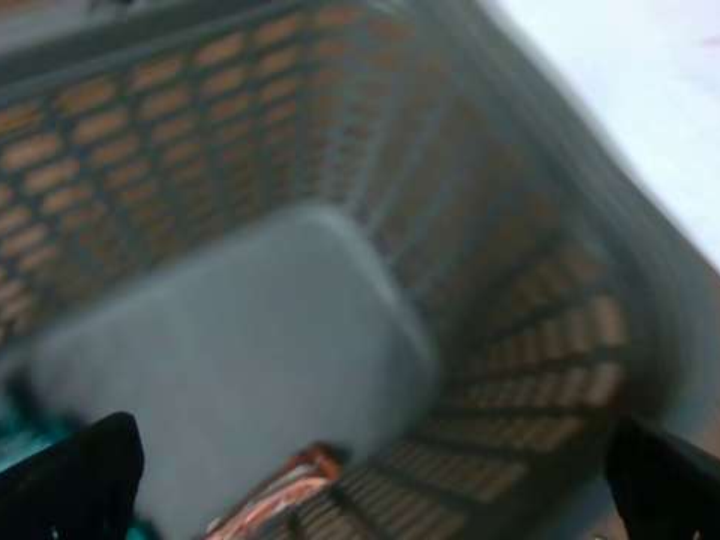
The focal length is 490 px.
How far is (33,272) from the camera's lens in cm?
33.1

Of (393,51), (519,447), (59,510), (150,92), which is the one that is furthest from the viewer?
(393,51)

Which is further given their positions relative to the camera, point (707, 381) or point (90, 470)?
point (707, 381)

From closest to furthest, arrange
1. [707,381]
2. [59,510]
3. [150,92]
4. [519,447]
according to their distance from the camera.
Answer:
[59,510], [707,381], [519,447], [150,92]

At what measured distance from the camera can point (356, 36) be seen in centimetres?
30.1

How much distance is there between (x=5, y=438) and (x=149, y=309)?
0.131m

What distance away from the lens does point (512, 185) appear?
272 millimetres

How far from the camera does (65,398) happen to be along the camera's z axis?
0.380 m

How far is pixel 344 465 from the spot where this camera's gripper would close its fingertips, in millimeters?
320

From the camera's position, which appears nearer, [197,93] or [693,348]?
[693,348]

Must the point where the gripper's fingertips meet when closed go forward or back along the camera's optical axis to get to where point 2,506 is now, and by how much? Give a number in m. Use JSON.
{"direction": "back", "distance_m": 0.029}

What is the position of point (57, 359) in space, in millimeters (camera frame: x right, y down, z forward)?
(-240, 71, 389)

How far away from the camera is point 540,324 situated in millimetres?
294

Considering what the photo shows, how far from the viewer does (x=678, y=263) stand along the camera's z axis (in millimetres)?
218

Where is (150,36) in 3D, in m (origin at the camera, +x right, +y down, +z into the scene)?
(-0.102, -0.114, 0.239)

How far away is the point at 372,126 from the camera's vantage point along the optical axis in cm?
35.7

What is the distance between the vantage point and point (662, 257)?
0.220 m

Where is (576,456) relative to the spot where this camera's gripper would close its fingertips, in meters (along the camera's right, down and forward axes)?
(0.090, 0.045, 0.106)

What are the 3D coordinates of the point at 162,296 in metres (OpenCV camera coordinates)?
(-0.168, 0.022, 0.419)

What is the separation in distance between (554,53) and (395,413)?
1.557 feet

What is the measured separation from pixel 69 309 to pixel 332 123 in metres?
0.255

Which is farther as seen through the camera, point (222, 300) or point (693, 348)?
point (222, 300)

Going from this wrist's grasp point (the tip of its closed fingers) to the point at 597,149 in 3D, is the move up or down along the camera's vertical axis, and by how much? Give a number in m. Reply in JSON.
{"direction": "up", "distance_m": 0.093}

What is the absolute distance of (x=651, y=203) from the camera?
0.228m

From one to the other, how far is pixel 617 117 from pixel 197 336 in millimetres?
521

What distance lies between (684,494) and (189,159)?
1.047 feet
